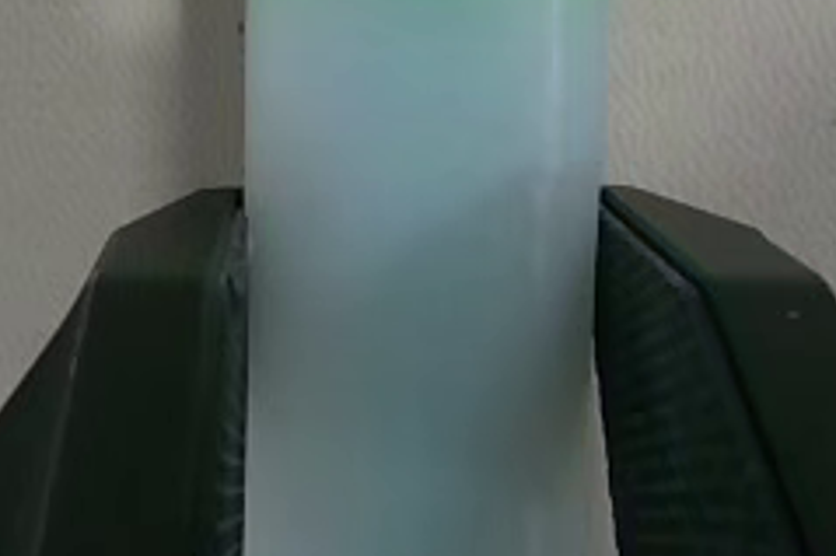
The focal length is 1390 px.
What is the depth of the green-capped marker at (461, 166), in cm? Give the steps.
Actual size ≈ 2.5 cm
Edges: (245, 158), (598, 172)
Size in pixels = √((598 − 245)² + (172 − 158)²) = 353 px
Distance from the camera = focal length × actual size ÷ size in pixels = 1390 × 2.5 ÷ 353 = 9.8 cm
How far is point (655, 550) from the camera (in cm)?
8.4
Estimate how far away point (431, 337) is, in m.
0.095
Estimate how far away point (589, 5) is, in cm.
9.6
